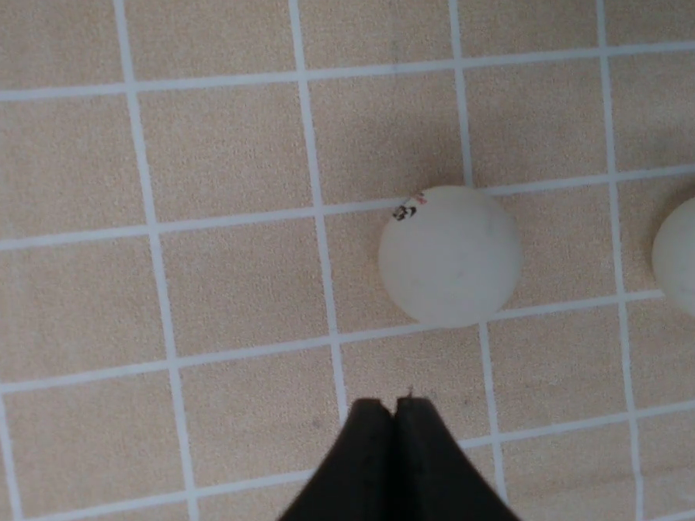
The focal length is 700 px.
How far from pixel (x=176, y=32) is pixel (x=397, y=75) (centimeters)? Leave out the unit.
6.3
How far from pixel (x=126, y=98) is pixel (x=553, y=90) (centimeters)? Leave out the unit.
12.6
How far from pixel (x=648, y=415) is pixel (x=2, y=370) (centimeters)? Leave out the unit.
19.7
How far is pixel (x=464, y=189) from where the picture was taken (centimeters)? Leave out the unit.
18.8
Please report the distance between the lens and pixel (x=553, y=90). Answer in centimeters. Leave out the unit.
21.6
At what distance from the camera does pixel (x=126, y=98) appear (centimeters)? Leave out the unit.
19.8
